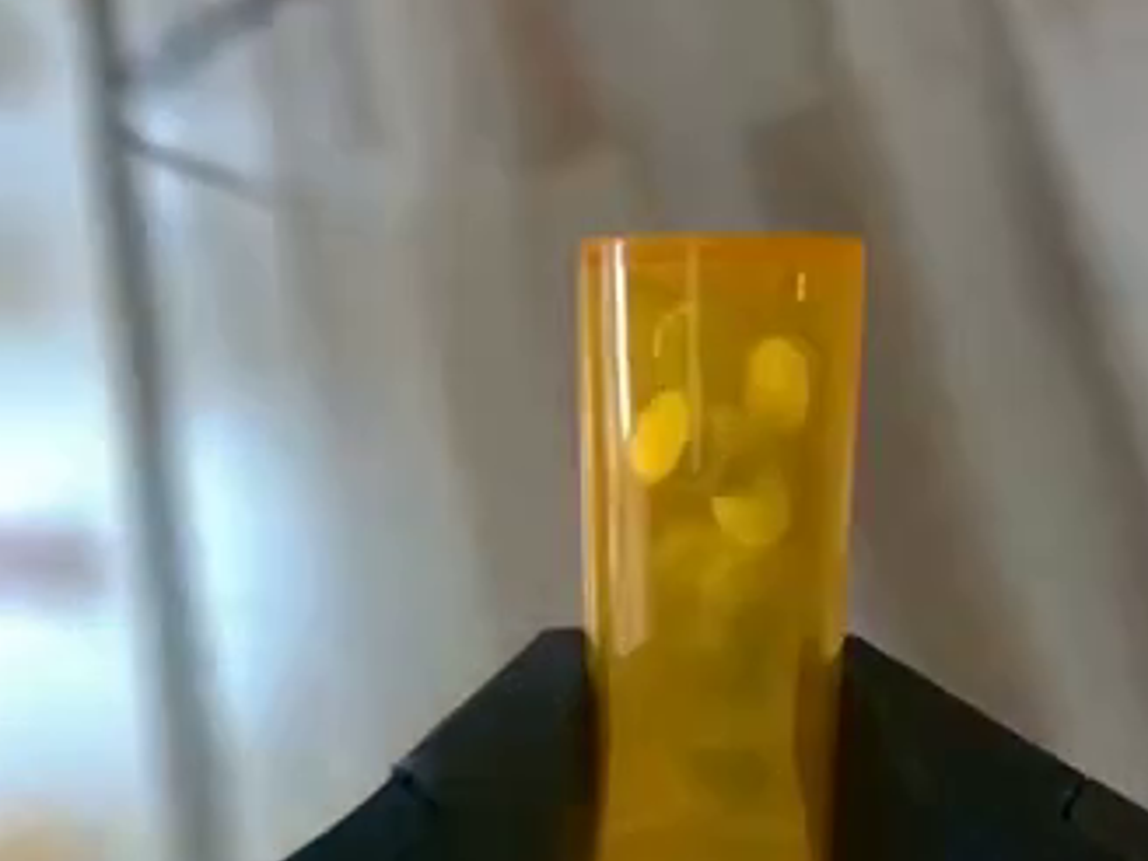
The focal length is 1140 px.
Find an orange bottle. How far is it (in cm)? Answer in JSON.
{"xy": [719, 568], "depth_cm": 8.6}
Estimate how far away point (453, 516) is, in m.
0.405
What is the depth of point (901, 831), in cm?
7.9
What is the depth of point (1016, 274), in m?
0.310
